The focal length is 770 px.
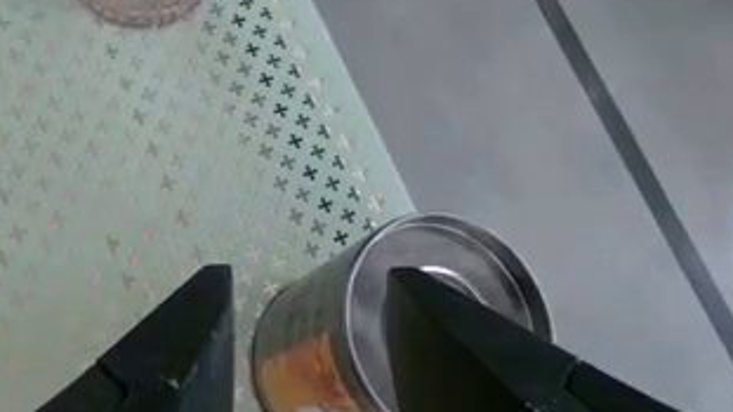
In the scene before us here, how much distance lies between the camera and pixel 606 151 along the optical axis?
1.901 meters

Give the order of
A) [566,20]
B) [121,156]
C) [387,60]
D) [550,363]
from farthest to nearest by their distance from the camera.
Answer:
[566,20] > [387,60] > [121,156] > [550,363]

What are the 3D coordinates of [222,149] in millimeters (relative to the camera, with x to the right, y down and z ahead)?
(-63, -25, 326)

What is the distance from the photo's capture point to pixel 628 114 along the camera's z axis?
197.6 cm

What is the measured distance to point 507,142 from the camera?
5.806ft

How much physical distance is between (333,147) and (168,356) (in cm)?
27.9

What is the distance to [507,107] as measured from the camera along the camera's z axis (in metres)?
1.804

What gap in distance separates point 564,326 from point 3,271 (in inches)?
59.99

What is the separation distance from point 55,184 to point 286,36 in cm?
13.1

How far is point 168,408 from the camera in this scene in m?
0.064

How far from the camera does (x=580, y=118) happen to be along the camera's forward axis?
189.9 cm

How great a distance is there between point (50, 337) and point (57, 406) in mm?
226

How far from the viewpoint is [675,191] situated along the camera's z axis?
1961 millimetres

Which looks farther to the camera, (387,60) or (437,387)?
(387,60)

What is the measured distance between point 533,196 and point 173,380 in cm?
172.6

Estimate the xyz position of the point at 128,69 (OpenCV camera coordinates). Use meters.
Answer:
(-0.103, -0.059, 0.317)

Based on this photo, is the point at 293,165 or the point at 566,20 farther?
the point at 566,20

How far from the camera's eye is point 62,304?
0.900 ft

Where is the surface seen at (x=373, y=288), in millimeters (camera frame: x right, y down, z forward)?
(1, 25, 241)

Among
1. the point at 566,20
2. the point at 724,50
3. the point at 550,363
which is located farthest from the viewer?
the point at 724,50

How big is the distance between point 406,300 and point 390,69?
1622mm

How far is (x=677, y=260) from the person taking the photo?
74.44 inches

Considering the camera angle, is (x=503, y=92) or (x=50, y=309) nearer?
(x=50, y=309)
